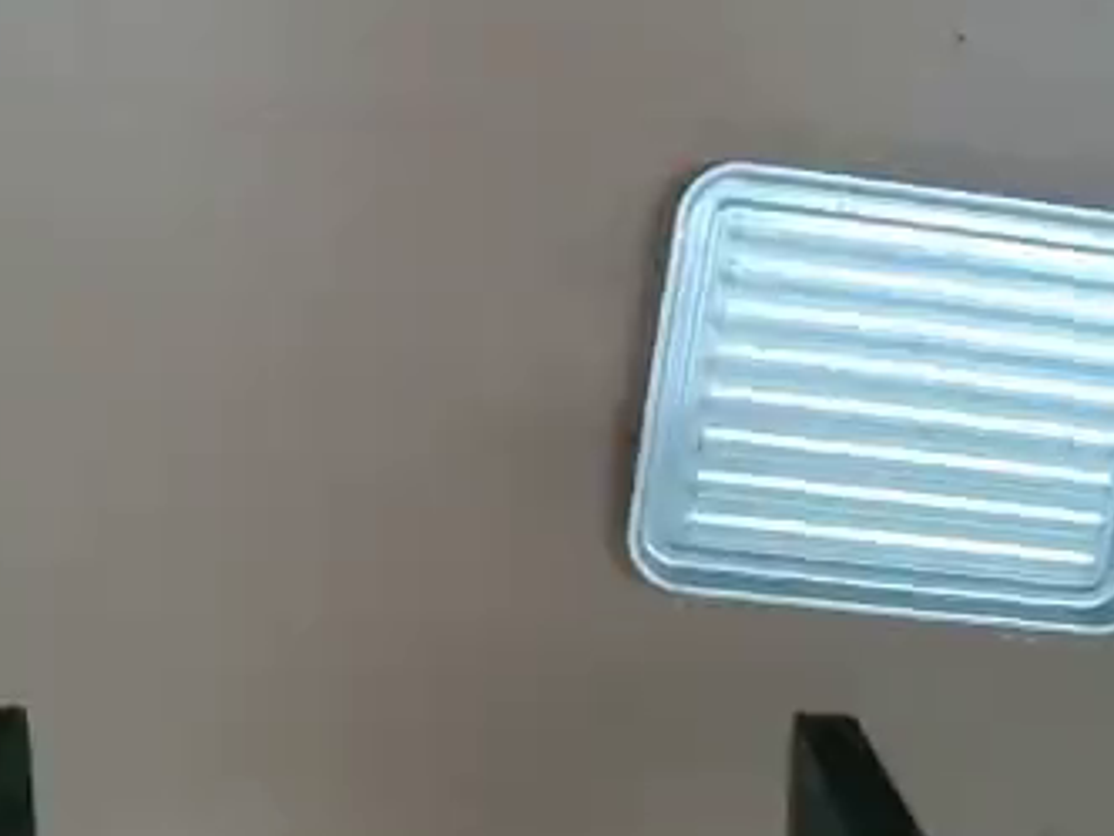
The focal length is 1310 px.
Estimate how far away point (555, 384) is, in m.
0.596
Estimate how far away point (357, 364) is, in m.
0.589
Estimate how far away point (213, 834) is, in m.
0.621
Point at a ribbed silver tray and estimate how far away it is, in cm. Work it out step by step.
Position in the image: (927, 394)
Endpoints: (896, 611), (954, 192)
Size in pixels = sqrt((954 - 896)**2 + (611 - 192)**2) = 423 px
True size ~ 19.9 cm
Distance = focal length * true size / size in pixels = 1310 * 19.9 / 423 = 61.6 cm
